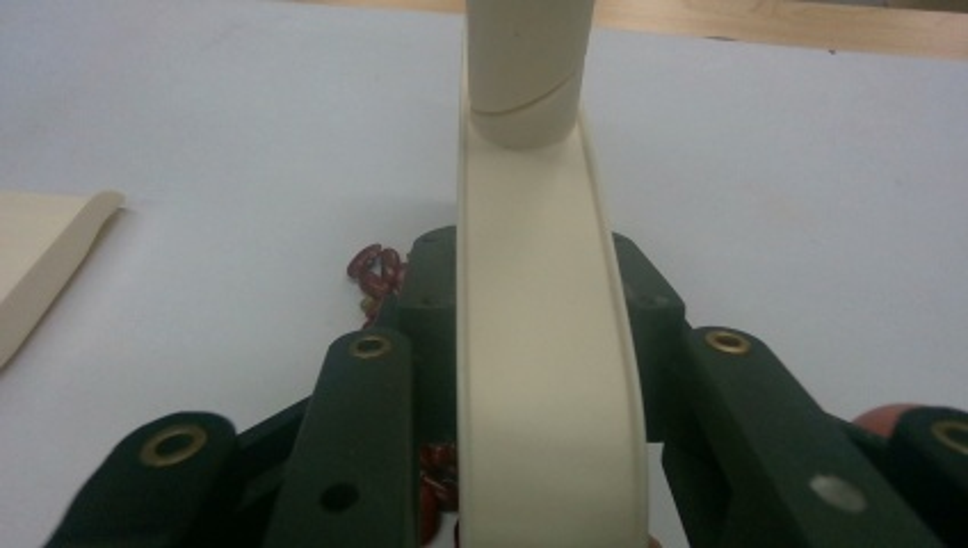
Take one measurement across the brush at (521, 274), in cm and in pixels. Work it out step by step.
Physical span: about 2.6 cm
Edges: (457, 274), (619, 274)
Span in the image = 619 - 457 = 162 px
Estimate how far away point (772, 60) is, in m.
0.276
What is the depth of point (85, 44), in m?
0.285
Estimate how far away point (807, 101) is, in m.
0.254
